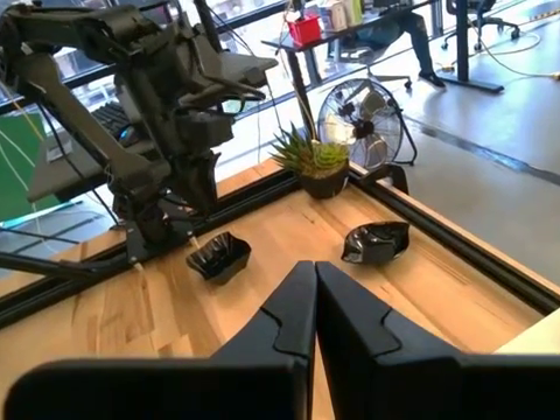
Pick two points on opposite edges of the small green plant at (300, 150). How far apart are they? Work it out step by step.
Real span ≈ 12.8 cm
Edge pixels: (276, 141), (342, 167)
Span in pixels = √((342 - 276)² + (167 - 141)²) = 71 px
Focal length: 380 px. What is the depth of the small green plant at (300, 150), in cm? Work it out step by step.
Depth = focal length · real span / span in pixels = 380 · 12.8 / 71 = 68.5 cm
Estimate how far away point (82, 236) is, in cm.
271.2
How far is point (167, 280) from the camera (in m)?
0.627
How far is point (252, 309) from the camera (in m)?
0.523
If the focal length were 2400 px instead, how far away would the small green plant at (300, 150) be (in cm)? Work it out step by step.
Depth = focal length · real span / span in pixels = 2400 · 12.8 / 71 = 432.7 cm
